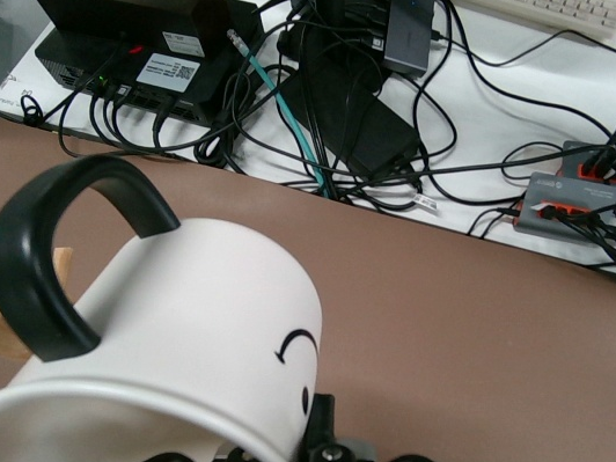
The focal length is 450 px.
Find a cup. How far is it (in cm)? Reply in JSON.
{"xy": [185, 351], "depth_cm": 11.3}
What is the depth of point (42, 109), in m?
0.63
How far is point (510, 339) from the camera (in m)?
0.47
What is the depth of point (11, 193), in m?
0.57
